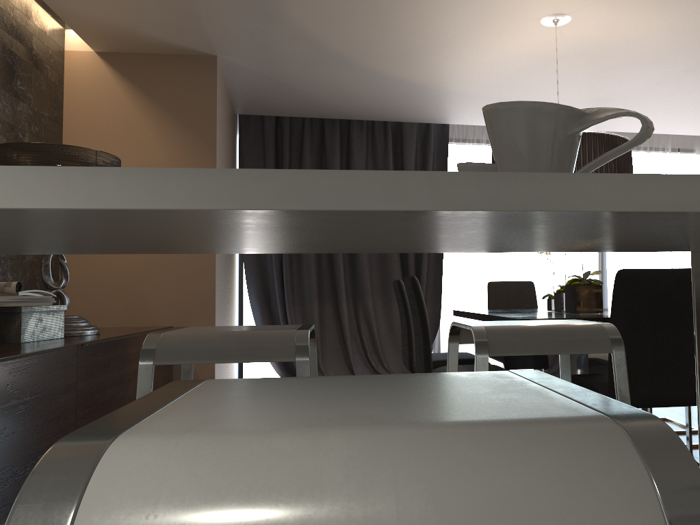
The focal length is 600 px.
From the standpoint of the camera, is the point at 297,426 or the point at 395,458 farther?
the point at 297,426

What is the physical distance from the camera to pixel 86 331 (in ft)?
10.5

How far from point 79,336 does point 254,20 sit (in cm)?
201

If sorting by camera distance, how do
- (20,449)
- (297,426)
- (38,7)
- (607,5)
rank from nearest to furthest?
(297,426), (20,449), (607,5), (38,7)

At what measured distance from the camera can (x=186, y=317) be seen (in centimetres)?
408

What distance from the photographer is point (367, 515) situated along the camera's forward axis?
0.29 meters

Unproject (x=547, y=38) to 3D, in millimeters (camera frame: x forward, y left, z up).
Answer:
(3734, -1261, 1436)

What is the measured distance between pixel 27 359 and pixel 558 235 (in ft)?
6.61

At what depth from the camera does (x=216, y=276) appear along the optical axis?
414 centimetres

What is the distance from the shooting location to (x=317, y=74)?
14.7 feet

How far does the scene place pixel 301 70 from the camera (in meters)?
4.41

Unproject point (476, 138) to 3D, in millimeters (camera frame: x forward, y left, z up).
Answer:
(6163, -1319, 1292)

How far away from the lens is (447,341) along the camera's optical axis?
6020 millimetres

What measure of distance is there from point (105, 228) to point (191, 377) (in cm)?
94

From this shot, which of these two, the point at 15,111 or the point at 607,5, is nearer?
the point at 607,5

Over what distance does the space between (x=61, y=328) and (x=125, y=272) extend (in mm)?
1107

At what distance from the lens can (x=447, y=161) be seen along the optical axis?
591 centimetres

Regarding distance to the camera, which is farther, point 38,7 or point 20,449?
point 38,7

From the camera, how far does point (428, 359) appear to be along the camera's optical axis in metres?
2.82

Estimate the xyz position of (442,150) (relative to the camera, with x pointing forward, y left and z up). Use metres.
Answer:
(5.97, -0.93, 1.12)

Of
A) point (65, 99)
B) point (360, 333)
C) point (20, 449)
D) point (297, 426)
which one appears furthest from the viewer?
point (360, 333)

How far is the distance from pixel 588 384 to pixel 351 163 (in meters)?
3.76

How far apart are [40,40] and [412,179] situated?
3.96 meters
